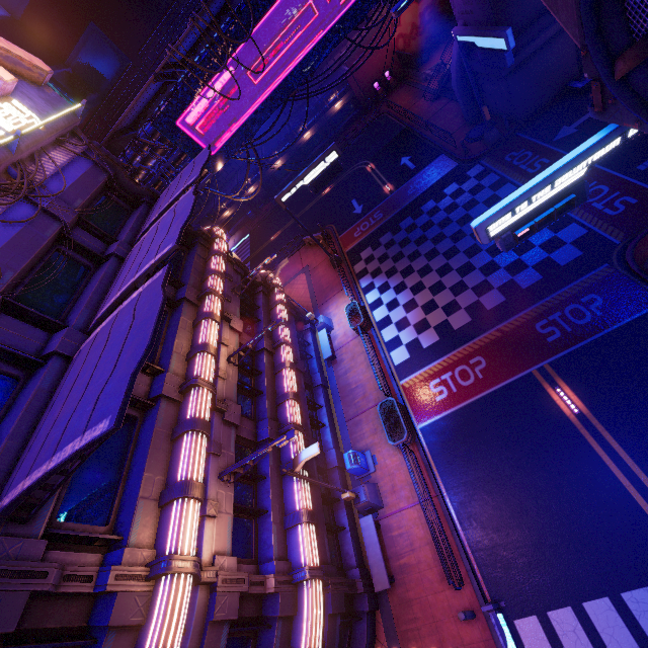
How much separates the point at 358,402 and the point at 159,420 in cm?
1083

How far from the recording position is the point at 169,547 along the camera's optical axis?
7.40 m

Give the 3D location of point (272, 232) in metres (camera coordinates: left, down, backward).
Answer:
(6.22, -11.14, -39.41)

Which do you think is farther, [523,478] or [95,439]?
[523,478]

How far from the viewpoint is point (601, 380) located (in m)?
11.9

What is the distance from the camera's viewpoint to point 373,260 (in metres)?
24.1

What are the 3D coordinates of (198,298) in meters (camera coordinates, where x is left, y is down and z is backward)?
(5.51, -1.14, -14.27)

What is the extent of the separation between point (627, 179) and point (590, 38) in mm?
13197

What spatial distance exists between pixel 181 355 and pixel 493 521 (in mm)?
12847

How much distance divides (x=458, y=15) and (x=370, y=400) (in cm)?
2484

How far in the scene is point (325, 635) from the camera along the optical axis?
10320mm

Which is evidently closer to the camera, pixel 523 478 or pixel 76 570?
pixel 76 570

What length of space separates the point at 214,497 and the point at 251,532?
7.58ft

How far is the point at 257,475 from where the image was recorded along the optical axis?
38.6 ft

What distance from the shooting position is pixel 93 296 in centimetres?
1034

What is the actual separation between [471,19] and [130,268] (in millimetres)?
24620

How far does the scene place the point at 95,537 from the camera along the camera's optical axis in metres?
7.11

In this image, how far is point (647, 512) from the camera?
31.4ft

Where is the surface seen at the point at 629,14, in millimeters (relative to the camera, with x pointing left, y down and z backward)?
(-5193, -5262, -5512)

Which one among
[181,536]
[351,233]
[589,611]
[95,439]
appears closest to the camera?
[95,439]

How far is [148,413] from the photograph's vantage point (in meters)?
9.98

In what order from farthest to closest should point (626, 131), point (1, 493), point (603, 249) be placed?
point (603, 249), point (626, 131), point (1, 493)

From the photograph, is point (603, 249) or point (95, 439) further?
point (603, 249)
